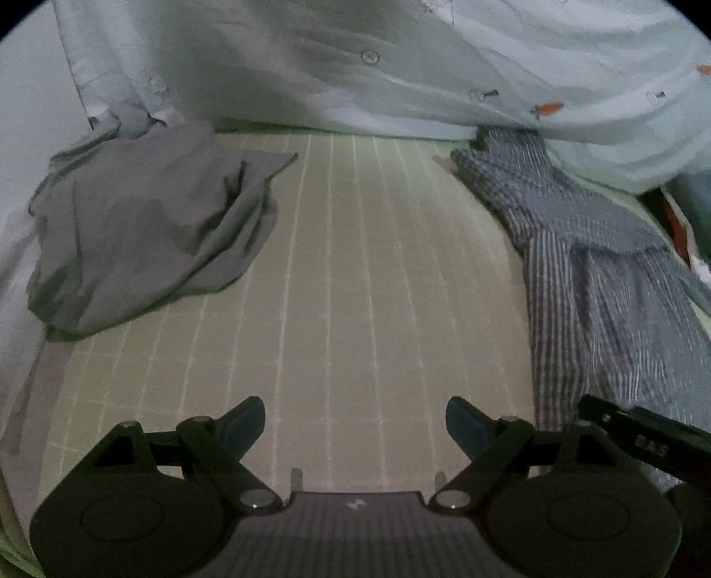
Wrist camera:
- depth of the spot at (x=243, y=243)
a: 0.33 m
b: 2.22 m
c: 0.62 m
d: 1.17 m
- a
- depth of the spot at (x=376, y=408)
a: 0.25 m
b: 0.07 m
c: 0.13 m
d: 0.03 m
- a
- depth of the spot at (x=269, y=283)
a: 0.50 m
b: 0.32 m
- b
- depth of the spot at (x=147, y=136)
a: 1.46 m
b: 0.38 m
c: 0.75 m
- b
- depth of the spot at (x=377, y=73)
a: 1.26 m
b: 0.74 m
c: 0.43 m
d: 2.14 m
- c
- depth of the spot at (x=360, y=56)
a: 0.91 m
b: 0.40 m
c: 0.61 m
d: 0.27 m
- b
